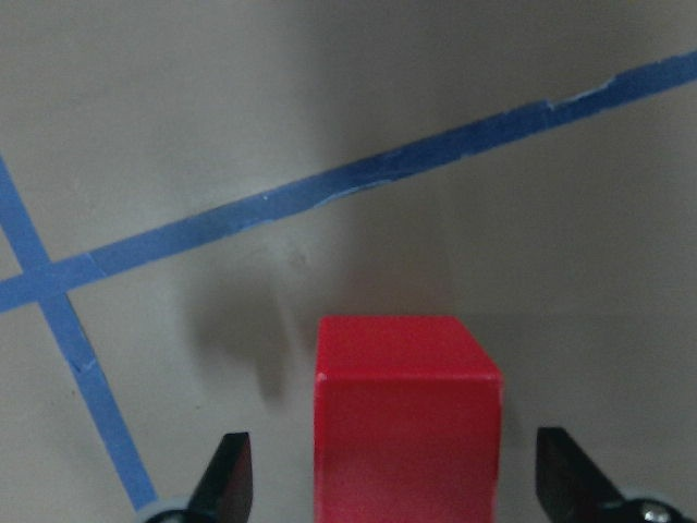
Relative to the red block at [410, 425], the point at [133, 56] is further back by 28 millimetres.
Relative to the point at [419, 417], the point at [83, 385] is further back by 48 millimetres.
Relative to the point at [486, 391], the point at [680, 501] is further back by 69 millimetres.
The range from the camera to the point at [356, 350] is 140 millimetres.
